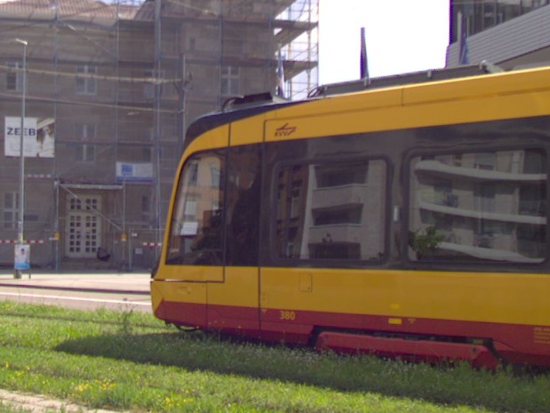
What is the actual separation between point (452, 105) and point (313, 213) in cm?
200

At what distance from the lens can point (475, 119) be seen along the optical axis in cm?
907

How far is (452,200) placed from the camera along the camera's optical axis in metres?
9.19

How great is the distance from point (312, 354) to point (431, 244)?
2363 mm

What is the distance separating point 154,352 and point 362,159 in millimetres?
3402

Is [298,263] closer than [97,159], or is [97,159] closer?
[298,263]

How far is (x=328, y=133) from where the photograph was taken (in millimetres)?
9981

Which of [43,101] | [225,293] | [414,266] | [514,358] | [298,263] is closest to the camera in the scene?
[514,358]

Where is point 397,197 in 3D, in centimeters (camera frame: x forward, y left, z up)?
(1189, -171, 13)

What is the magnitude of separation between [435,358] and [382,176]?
11.8 ft

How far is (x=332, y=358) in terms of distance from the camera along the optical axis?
950 cm

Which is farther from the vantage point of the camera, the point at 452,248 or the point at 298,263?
the point at 298,263

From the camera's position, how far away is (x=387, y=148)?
9489 mm

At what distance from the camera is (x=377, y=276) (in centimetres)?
943

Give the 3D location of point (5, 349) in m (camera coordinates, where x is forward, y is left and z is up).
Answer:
(9.73, 3.46, -1.79)

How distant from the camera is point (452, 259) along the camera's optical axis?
908cm

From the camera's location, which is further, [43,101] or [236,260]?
[43,101]

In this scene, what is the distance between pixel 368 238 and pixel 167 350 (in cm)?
276

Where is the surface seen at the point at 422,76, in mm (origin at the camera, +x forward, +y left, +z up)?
(9796, -1683, 1478)

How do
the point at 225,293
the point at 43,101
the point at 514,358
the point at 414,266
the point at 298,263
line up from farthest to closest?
the point at 43,101
the point at 225,293
the point at 298,263
the point at 414,266
the point at 514,358

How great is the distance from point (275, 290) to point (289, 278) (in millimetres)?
283

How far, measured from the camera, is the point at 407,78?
9994mm

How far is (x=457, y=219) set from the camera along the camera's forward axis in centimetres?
913
